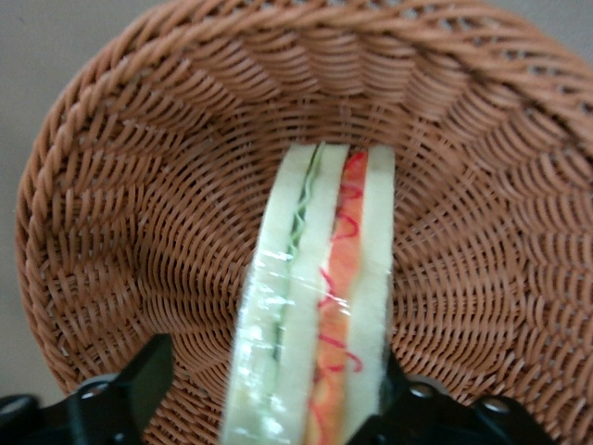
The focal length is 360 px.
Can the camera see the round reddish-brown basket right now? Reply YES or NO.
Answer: YES
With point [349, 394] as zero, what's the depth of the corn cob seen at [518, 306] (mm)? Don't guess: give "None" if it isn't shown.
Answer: None
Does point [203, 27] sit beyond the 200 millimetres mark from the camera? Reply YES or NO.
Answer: NO
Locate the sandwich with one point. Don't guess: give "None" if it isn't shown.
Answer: [315, 305]
